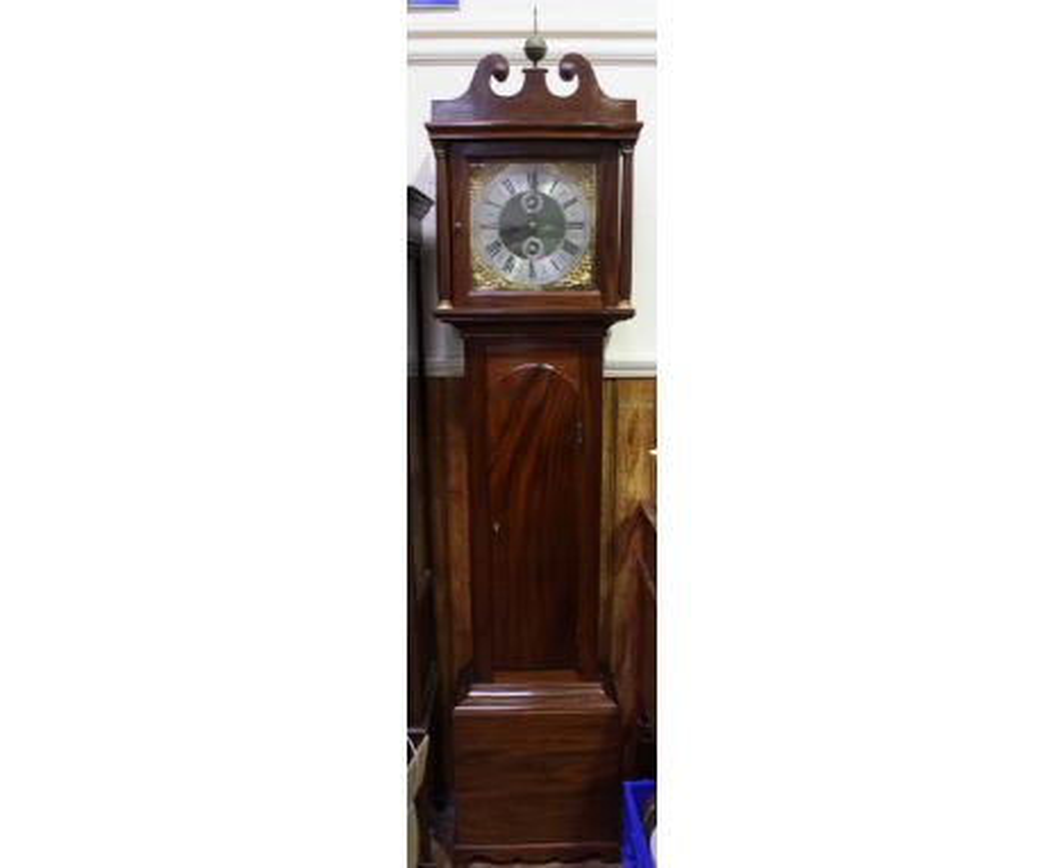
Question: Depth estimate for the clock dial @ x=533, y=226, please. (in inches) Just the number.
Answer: 80.5

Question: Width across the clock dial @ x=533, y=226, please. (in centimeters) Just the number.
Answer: 28.0

